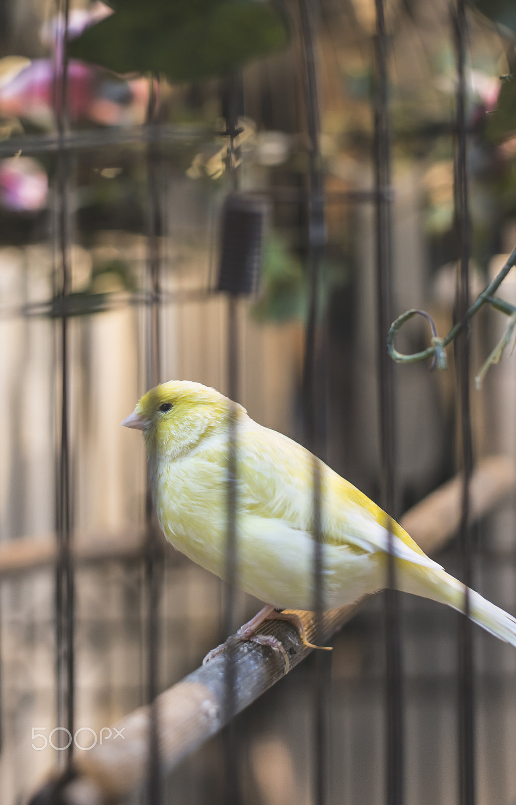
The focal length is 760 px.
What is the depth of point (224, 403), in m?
0.221
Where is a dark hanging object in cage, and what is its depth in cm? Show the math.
Position in the image: (241, 243)
Endpoints: (237, 294), (246, 193)
Span in pixels = √((246 - 237)² + (294 - 193)²) = 101 px
Real span ≈ 3.3 cm
Distance from the camera = focal length × real span / span in pixels = 760 × 3.3 / 101 = 24.8 cm
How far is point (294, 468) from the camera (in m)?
0.219
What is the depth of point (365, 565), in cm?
22.1
